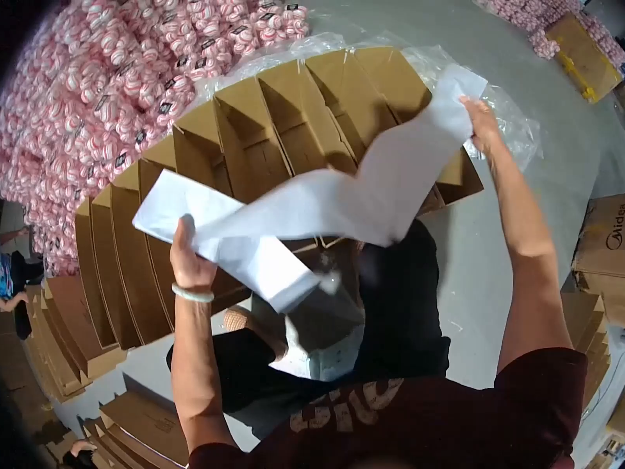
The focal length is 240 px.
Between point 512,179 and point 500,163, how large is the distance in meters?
0.043

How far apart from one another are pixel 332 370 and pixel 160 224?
0.549 m

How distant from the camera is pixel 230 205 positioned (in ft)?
1.277

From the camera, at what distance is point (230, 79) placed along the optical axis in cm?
75.4

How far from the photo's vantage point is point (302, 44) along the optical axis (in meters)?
0.792

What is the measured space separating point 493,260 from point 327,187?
0.799m

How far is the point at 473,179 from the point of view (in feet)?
1.645

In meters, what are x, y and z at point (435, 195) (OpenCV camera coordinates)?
(0.279, -0.091, 0.493)

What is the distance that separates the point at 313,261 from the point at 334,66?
25.93 inches

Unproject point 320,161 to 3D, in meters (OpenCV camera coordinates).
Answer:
(0.024, -0.258, 0.824)

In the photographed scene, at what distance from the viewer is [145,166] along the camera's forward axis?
0.588 metres

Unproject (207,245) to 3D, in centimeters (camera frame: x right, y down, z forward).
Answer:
(-16.8, 1.7, 35.6)

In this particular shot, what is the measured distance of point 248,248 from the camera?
0.450 metres

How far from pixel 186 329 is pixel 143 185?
49.2cm

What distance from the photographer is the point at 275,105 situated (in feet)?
2.342

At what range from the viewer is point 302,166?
80.7cm

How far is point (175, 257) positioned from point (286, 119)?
25.56 inches

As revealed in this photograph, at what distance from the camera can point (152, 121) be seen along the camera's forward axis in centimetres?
70.1
